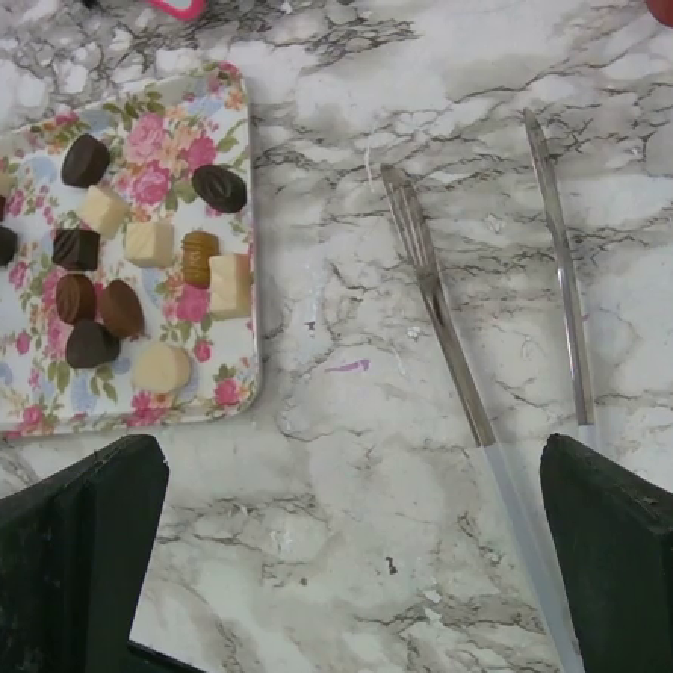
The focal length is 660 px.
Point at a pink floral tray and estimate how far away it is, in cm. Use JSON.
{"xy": [31, 400], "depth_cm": 45.0}
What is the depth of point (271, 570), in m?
0.370
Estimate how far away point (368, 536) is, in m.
0.348
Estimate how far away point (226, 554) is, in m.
0.383
